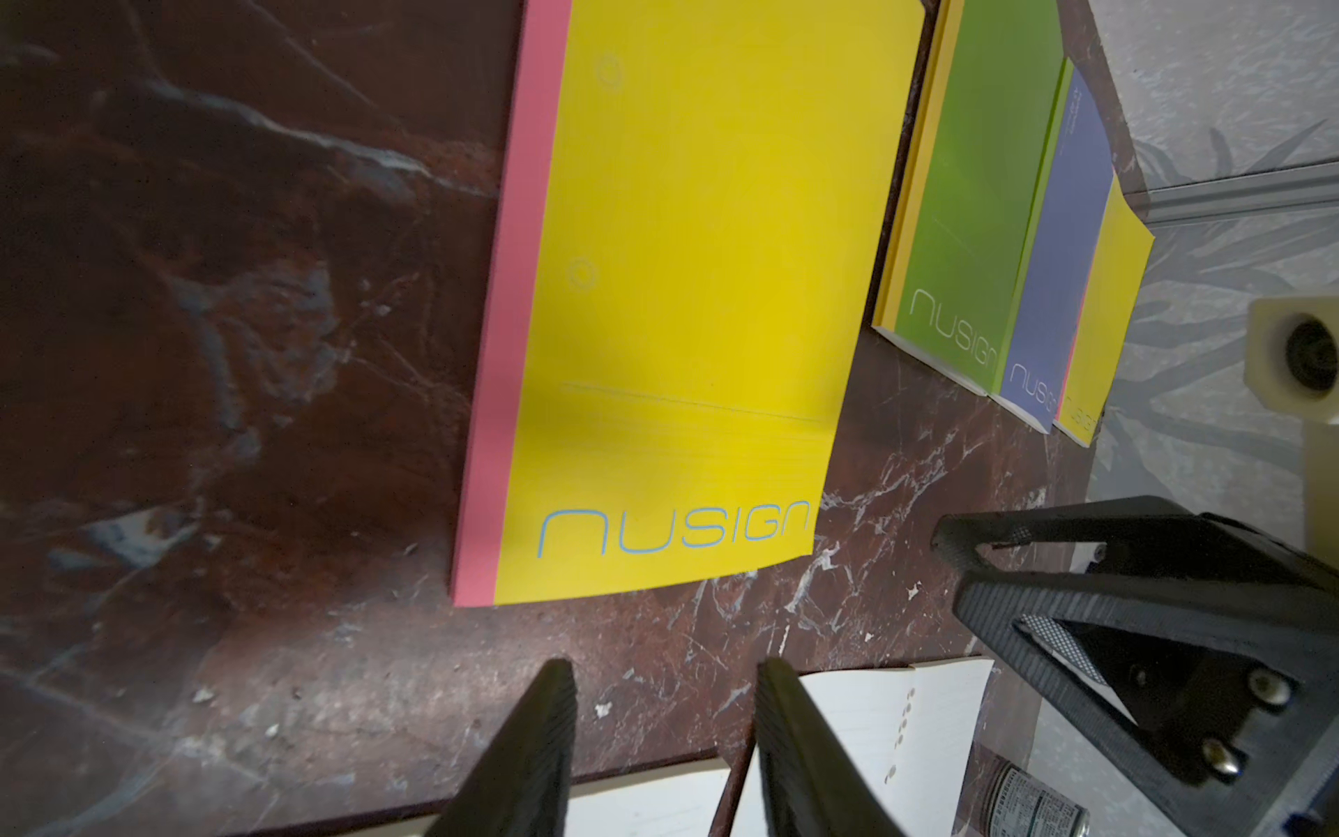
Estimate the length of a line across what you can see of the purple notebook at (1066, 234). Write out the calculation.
Actual size ≈ 21.6 cm
Opposite edges: (1023, 418), (1096, 107)
Size in pixels = sqrt((1096 - 1023)^2 + (418 - 107)^2) = 319 px
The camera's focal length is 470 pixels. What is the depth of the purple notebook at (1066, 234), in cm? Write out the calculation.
Distance = focal length * actual size / size in pixels = 470 * 21.6 / 319 = 31.8 cm
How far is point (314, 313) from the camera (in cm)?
9.5
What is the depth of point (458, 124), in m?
0.106
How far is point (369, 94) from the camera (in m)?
0.096
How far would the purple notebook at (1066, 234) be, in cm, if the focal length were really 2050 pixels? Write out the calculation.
Distance = focal length * actual size / size in pixels = 2050 * 21.6 / 319 = 138.8 cm
